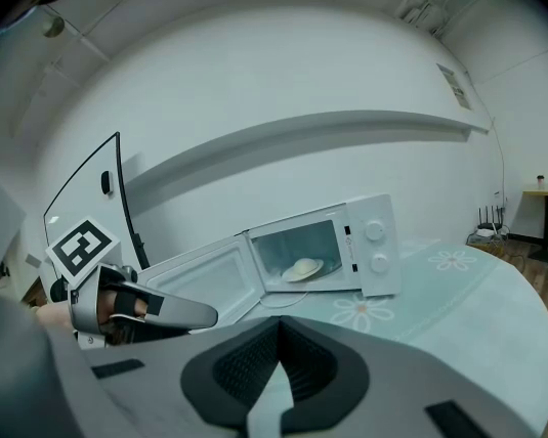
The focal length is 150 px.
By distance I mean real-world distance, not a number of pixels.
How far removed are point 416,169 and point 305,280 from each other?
120.9cm

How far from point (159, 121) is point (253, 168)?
0.630 metres

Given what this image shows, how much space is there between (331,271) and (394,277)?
203 mm

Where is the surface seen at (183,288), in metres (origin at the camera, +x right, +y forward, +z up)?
(-0.232, 0.338, -0.171)

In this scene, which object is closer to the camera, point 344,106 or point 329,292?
point 329,292

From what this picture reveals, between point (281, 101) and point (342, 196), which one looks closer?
point (281, 101)

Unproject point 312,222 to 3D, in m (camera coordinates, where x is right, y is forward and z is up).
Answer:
(0.104, 0.406, -0.009)

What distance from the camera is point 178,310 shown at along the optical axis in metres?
0.124

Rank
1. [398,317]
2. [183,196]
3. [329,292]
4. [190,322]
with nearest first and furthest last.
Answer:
[190,322], [398,317], [329,292], [183,196]

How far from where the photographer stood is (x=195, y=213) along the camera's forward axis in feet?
2.856

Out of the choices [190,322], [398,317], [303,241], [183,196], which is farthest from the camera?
[183,196]

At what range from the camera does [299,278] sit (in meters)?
0.464

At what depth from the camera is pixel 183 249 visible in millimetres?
867

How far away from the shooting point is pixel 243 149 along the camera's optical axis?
2.889 feet

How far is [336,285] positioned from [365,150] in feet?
2.978

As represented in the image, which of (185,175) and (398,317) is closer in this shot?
(398,317)

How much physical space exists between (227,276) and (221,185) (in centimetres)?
59.0

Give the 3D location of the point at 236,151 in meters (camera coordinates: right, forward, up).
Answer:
(-0.223, 0.880, 0.399)

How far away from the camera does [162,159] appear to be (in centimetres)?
71.7

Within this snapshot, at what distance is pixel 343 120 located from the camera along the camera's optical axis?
84.0cm

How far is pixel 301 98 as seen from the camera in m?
0.731

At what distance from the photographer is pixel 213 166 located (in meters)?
0.875

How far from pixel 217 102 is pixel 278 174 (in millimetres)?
521
